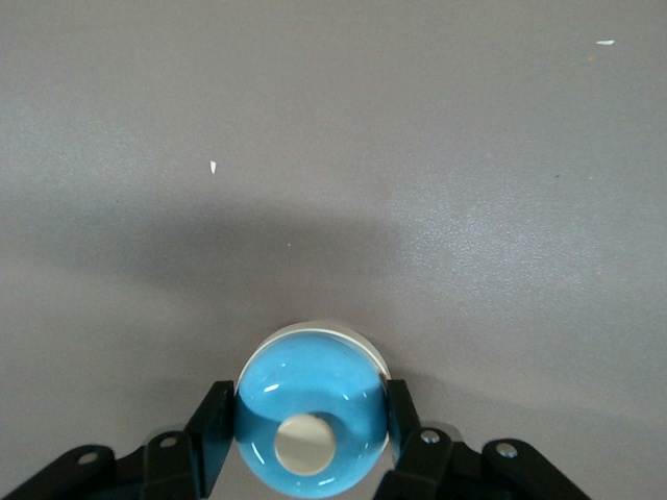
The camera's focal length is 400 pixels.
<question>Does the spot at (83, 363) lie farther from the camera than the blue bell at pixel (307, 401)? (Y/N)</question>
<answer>Y</answer>
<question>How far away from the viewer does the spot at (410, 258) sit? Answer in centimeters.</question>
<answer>16.5 centimeters</answer>
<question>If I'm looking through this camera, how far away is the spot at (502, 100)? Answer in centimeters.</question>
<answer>16.1 centimeters</answer>
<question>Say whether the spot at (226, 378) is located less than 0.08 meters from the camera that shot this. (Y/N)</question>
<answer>N</answer>
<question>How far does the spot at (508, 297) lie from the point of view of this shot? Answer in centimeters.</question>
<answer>16.3 centimeters</answer>
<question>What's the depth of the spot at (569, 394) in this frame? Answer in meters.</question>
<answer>0.163 meters</answer>
